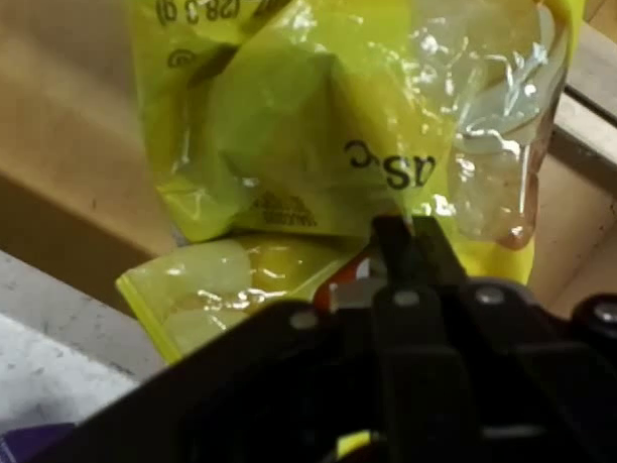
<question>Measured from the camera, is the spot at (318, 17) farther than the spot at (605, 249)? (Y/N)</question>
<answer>N</answer>
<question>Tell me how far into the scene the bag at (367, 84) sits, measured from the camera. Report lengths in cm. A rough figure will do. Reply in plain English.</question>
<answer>Estimated at 16 cm.</answer>
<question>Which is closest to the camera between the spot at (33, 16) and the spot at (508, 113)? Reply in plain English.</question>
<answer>The spot at (508, 113) is nearer the lens.</answer>
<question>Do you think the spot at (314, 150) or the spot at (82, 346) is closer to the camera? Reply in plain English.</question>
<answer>Looks like the spot at (314, 150).</answer>
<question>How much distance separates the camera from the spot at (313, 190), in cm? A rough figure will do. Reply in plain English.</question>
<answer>I'd say 17 cm.</answer>
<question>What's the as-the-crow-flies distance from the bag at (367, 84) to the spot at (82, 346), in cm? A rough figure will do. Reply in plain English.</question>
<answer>14 cm</answer>
